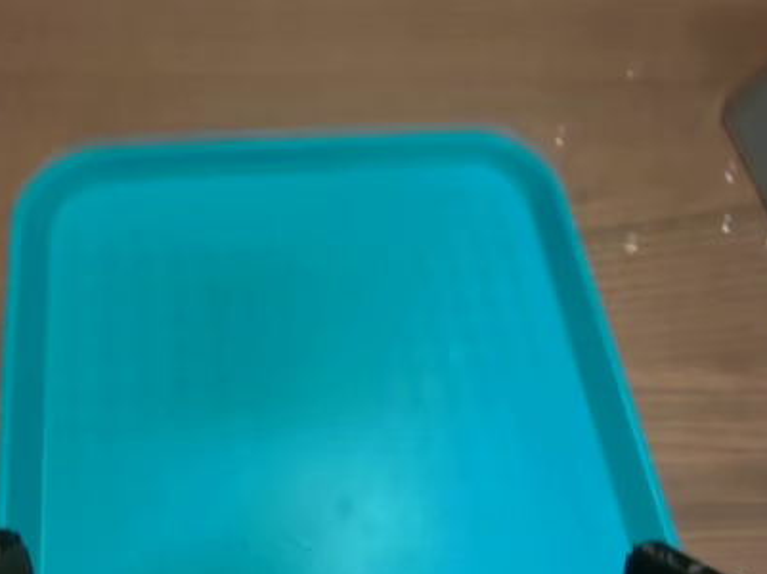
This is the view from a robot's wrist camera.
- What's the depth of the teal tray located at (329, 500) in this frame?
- 29.4 cm.
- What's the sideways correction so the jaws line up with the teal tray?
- Right: 0.1 cm.
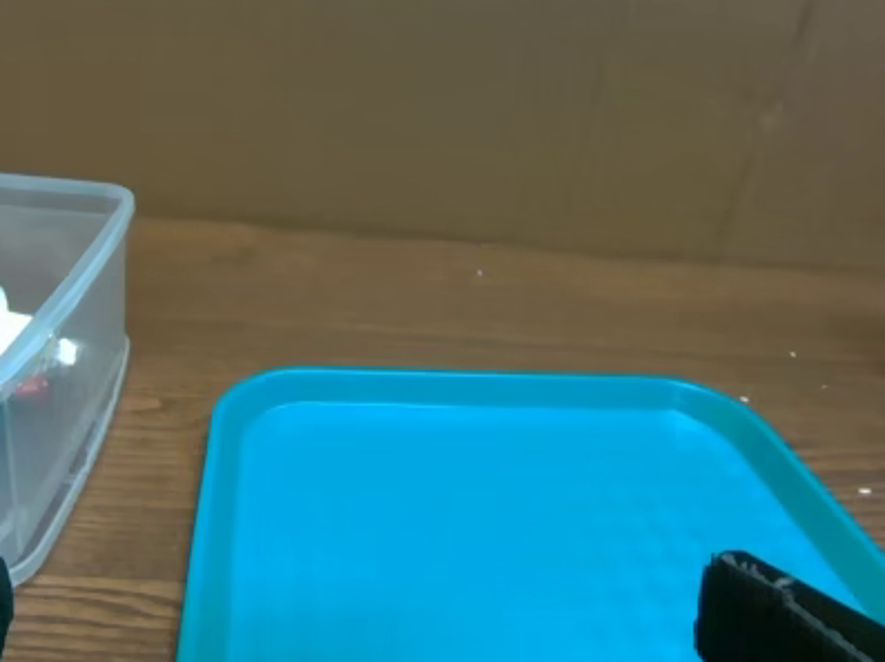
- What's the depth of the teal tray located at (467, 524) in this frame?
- 33.7 cm.
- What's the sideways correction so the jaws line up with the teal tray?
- Right: 5.2 cm.
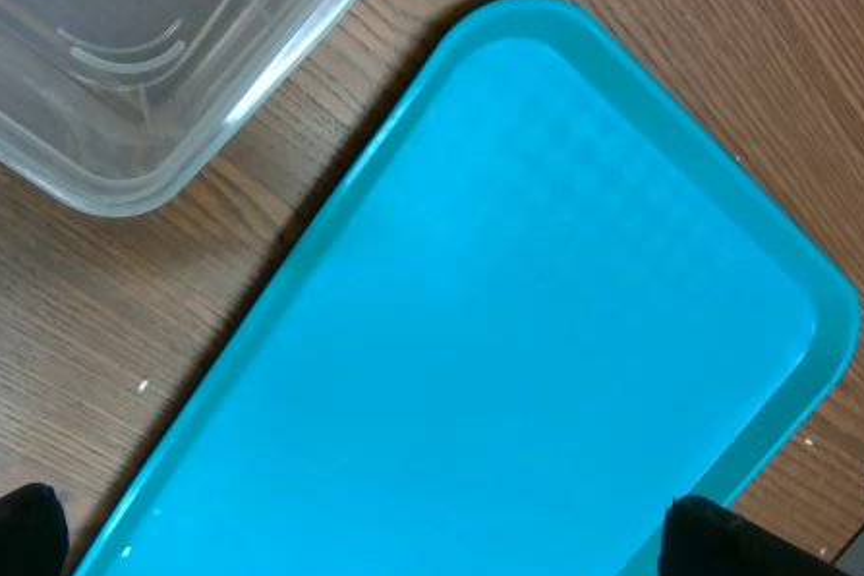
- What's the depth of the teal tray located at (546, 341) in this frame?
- 31.3 cm.
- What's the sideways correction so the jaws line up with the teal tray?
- Right: 9.1 cm.
